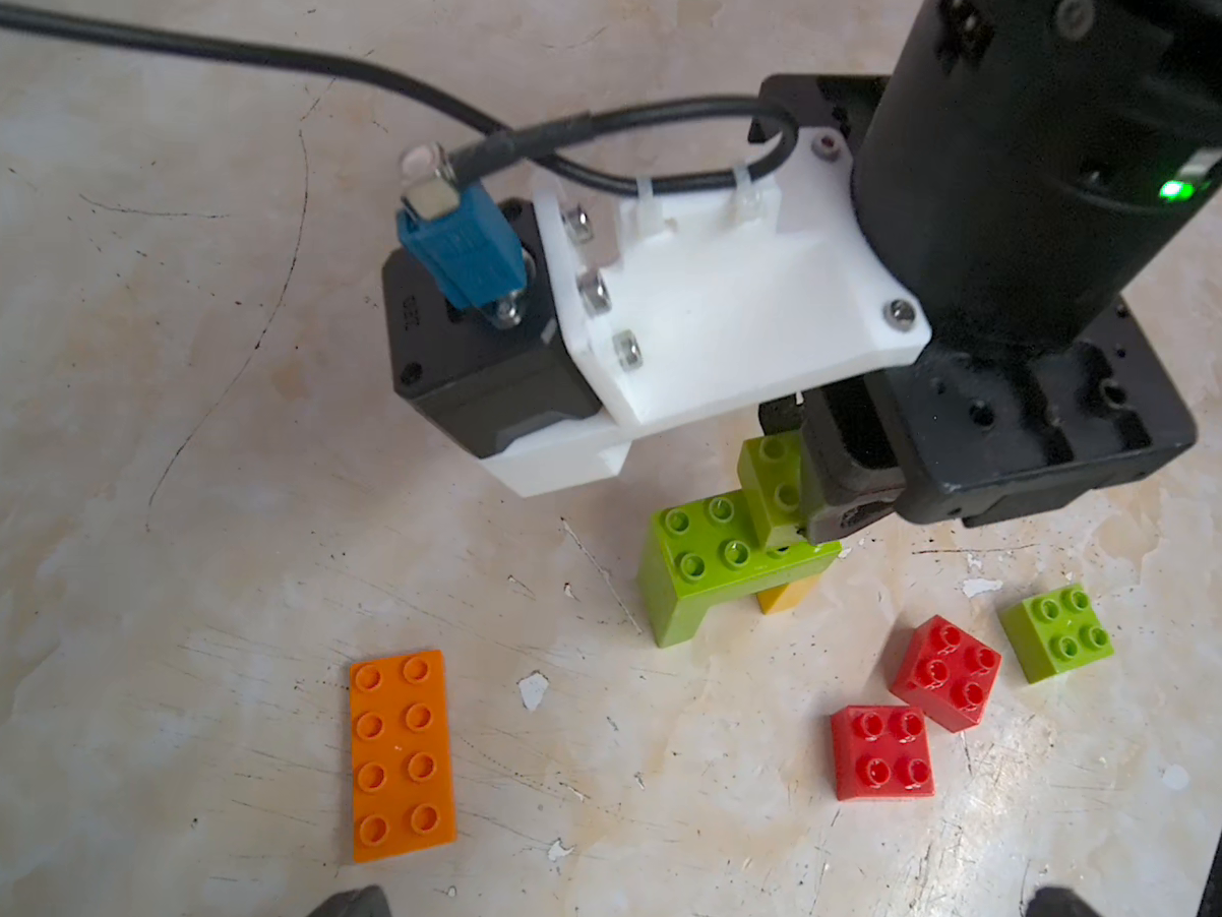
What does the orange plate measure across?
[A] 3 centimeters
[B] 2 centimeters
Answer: A
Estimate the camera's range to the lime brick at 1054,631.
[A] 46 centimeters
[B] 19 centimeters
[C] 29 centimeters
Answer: C
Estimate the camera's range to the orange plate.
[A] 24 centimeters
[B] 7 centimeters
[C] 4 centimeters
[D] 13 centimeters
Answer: A
